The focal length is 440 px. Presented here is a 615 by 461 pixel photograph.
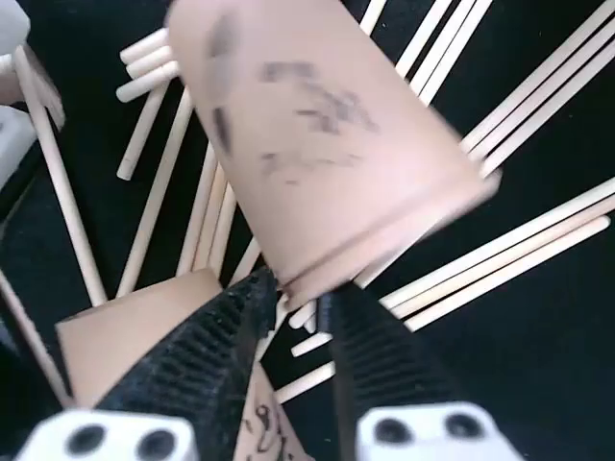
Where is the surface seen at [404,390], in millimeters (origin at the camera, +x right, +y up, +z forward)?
(21, -34, 89)

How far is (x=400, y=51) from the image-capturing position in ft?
0.605

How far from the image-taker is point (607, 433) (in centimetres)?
20.6

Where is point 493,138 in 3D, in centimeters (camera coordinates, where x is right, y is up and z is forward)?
(8.3, 3.7, 19.0)

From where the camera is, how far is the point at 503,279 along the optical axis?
195mm

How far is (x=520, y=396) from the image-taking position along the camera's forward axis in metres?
0.201

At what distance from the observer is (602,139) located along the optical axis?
0.195 m

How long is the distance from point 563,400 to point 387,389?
16.1 centimetres

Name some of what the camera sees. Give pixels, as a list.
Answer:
- tan paper cup [318, 144]

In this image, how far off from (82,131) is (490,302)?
19.1 centimetres

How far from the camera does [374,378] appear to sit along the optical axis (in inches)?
3.63

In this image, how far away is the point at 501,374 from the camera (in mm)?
199

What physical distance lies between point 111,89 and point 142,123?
19 mm

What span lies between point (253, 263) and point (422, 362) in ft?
0.343

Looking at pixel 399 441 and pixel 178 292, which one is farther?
pixel 178 292

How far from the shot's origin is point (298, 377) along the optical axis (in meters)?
0.192

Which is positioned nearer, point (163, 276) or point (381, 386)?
point (381, 386)
